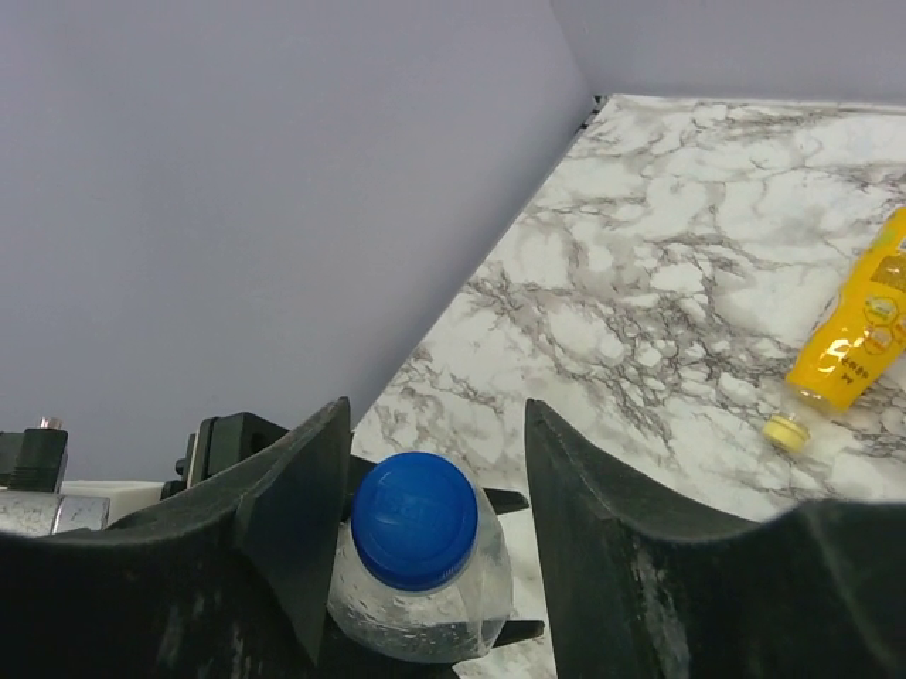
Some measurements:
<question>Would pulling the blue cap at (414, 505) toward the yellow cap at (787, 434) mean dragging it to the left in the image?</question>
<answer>no</answer>
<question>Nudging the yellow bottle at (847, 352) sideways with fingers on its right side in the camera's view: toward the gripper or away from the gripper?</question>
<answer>toward the gripper</answer>
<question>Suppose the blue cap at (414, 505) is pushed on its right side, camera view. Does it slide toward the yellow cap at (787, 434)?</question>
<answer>no</answer>
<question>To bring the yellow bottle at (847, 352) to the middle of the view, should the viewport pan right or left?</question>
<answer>right</answer>
